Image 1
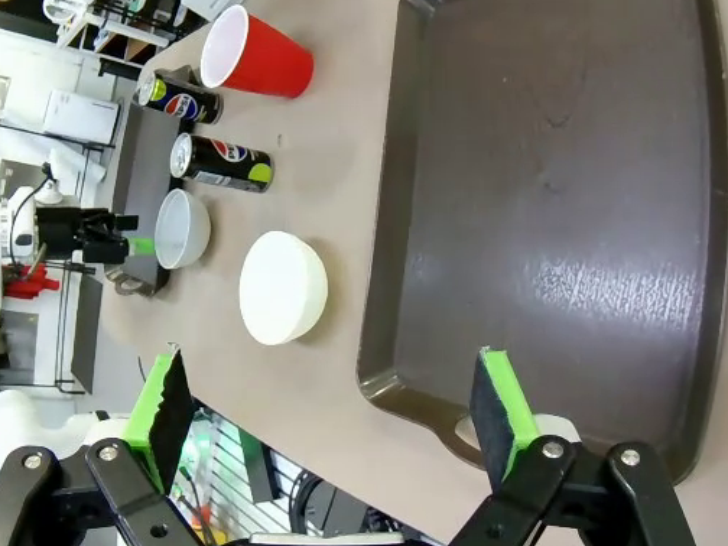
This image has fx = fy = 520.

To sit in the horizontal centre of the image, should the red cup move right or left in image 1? Right.
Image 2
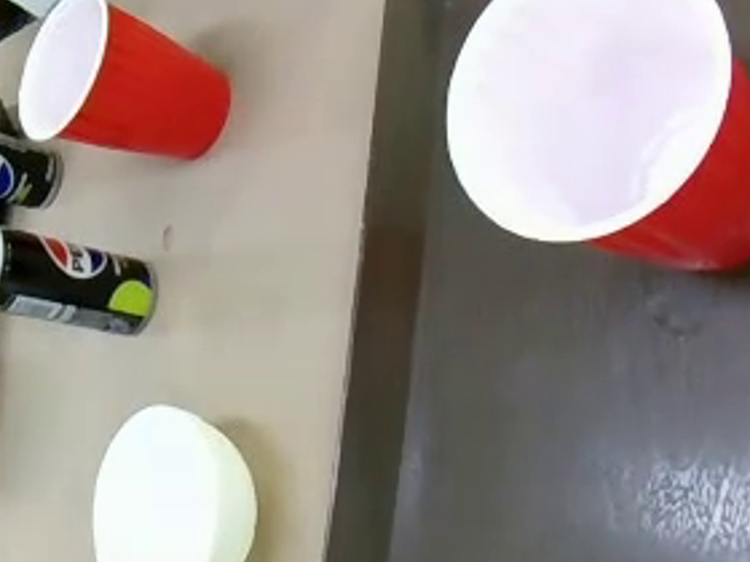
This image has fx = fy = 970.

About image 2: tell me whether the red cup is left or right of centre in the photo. Left.
